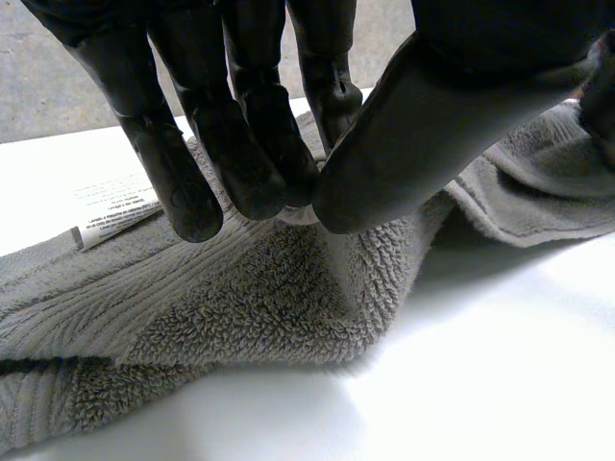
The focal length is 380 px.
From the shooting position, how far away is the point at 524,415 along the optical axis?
146 millimetres

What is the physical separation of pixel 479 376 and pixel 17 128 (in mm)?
697

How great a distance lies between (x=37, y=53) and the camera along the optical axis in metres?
0.555

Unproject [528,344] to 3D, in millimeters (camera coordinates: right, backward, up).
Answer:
(101, -172, -51)

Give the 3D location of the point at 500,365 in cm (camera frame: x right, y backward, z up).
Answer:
(8.3, -16.3, -5.7)

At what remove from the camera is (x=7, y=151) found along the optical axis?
1.733ft

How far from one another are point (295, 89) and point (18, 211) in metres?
0.624

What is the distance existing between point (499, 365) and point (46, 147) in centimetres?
61.9

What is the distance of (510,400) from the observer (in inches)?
5.92

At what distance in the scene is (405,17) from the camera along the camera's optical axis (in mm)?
943

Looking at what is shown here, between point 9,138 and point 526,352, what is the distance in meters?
0.711

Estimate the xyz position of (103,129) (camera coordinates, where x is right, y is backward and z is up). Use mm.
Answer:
(-349, -638, 178)

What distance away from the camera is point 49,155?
1.635ft

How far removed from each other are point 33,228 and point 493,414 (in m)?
0.348

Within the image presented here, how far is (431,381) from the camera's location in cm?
15.8

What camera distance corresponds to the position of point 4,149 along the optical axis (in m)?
0.535

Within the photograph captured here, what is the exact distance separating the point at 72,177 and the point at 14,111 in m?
0.265

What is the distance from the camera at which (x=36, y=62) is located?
1.831 feet
